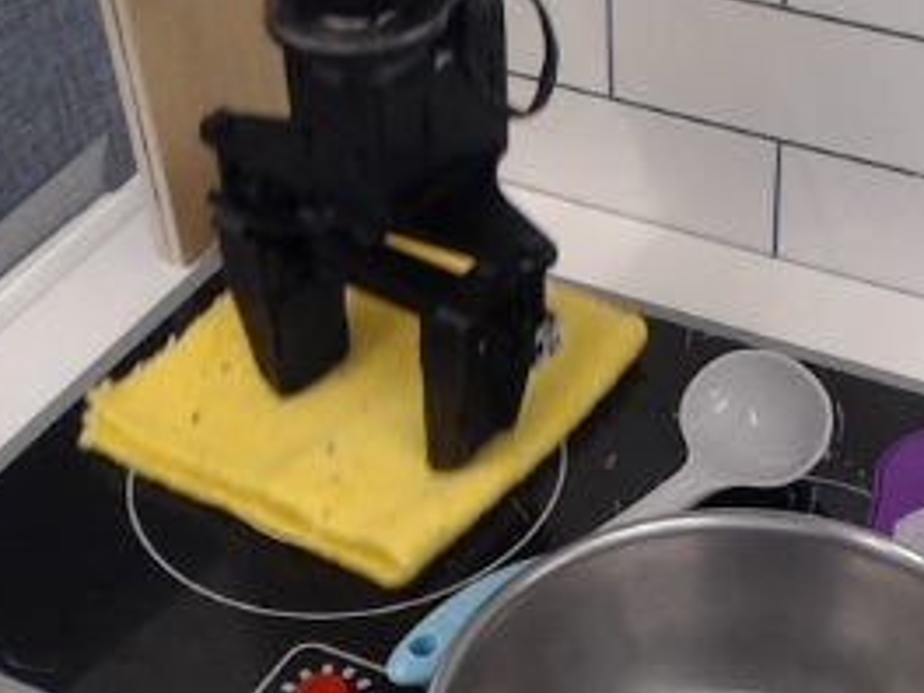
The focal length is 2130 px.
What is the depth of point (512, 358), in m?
0.48
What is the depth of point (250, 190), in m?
0.51
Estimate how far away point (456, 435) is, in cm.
49.3
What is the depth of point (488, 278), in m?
0.48
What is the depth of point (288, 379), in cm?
53.3
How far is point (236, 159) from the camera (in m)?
0.50
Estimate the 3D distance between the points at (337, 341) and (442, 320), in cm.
7.6
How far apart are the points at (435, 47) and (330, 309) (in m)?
0.09
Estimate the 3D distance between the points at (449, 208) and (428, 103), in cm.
2.3
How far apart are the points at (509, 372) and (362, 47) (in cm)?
9.0
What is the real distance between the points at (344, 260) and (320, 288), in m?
0.03
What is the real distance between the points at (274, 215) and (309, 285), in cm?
2.4
